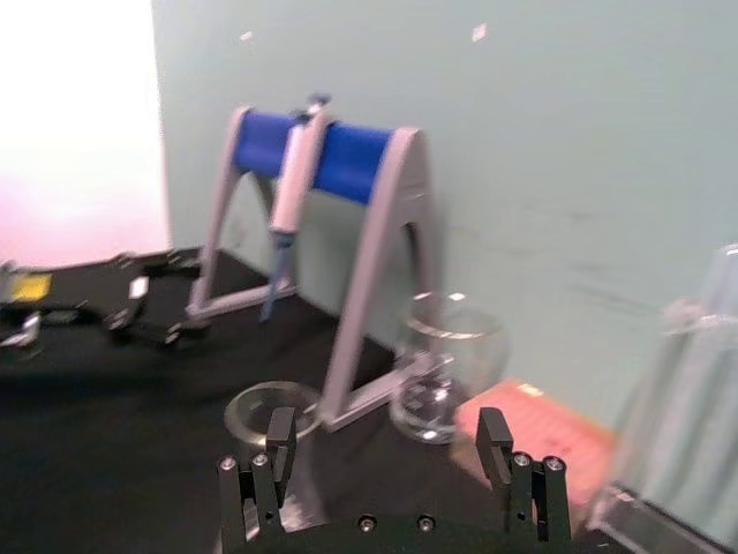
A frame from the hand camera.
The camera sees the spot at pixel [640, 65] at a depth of 12.8 inches.
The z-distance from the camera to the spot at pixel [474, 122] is 17.2 inches.
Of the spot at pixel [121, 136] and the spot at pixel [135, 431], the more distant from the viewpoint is the spot at pixel [121, 136].
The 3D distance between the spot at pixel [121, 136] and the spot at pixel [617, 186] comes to 39.8 inches.
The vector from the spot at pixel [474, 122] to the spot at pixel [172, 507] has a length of 16.5 inches.
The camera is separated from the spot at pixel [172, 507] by 13.2 inches.
